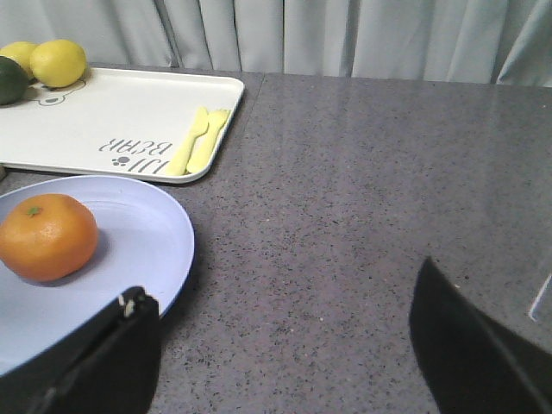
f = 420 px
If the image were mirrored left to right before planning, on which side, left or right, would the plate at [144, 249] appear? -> right
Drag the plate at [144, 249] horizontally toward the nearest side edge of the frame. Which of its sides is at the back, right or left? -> right
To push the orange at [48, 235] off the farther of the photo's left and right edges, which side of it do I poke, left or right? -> left
